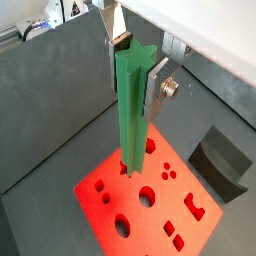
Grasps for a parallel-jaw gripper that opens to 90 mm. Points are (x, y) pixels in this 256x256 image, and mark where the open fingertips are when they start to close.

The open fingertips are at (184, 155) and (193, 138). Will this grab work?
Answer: No

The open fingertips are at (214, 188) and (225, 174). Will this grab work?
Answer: Yes

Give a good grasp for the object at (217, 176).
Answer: [[216, 193], [224, 170]]

